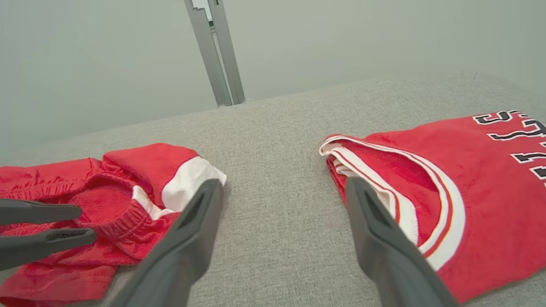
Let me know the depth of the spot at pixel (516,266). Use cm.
About 19.4 cm.
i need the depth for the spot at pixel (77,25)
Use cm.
67.5 cm.
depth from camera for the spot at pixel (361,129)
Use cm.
36.3 cm, roughly.
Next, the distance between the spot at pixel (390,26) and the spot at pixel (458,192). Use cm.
Best guess: 59.9 cm.
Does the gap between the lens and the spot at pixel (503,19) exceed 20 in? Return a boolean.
true
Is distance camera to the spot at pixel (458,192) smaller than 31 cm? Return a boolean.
true
